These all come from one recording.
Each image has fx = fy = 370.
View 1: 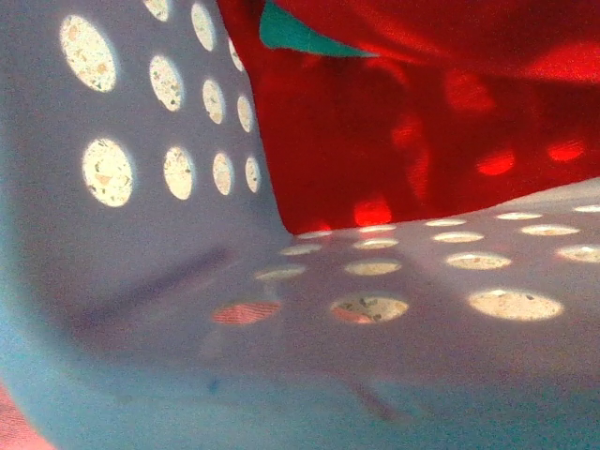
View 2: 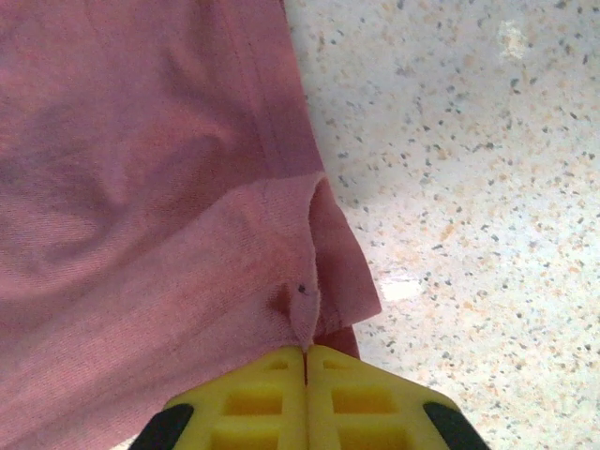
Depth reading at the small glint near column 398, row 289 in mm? 164
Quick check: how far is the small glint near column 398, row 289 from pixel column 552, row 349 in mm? 82
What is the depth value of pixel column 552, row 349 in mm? 172
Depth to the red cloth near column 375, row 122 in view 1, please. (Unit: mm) 87
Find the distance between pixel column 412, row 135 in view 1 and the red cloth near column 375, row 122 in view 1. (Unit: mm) 9
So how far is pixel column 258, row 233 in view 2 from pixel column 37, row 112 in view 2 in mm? 103
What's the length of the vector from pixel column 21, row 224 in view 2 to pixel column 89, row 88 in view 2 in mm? 64
